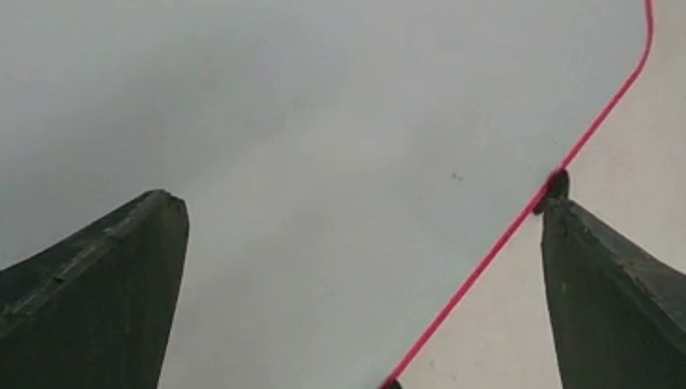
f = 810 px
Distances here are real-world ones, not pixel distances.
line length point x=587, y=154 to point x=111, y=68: 35.0 centimetres.
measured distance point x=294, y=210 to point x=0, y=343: 22.7 centimetres.
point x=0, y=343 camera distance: 8.6 centimetres.
